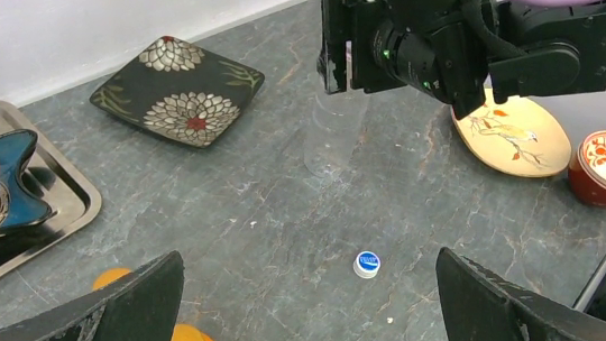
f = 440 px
30 cm wide hole, the dark floral dish located at x=180, y=92 pass or not
Write 1 for yes and 0 for no.
1
How far is the yellow plate from where the picture was taken? A rough figure will do.
73 cm
The dark floral dish located at x=180, y=92 to the yellow plate located at x=514, y=135, how far? A rough figure will do.
54 cm
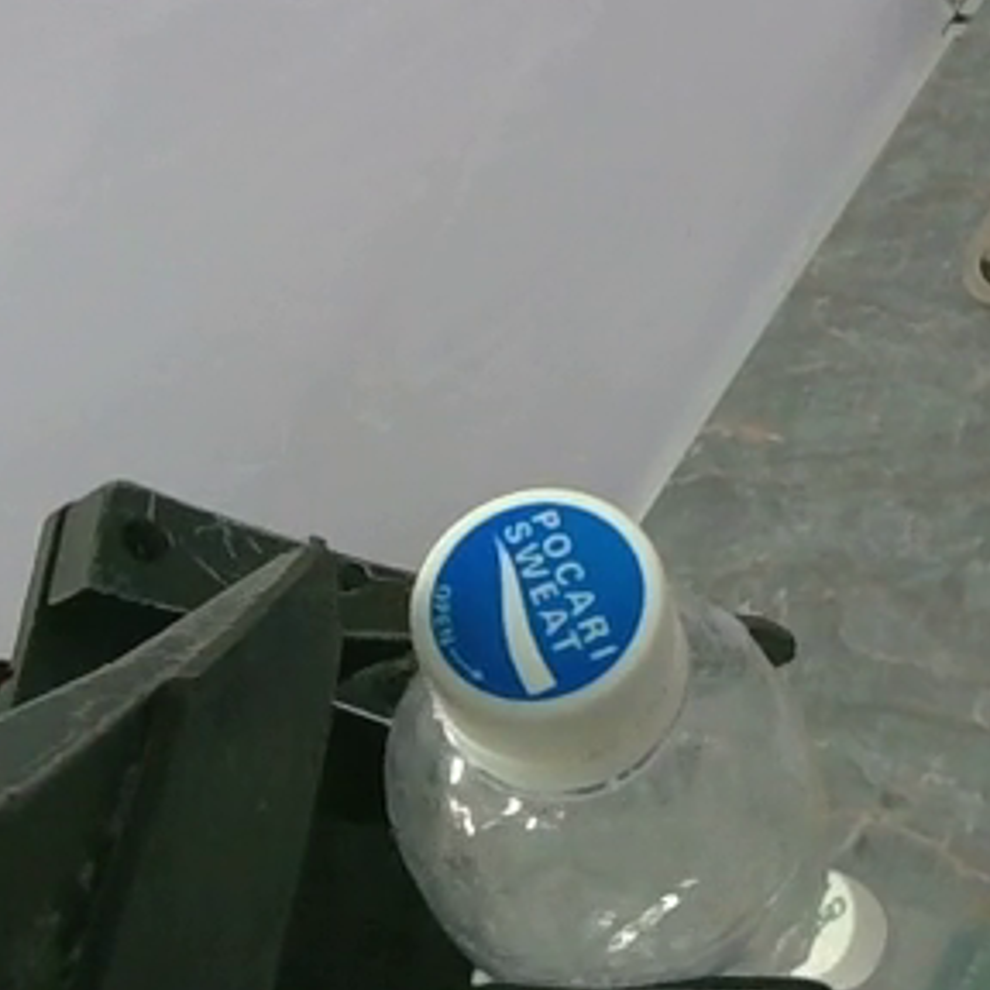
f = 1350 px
How far is the cap located at x=544, y=620 from where the picture was taken? A rough figure will do.
15 cm
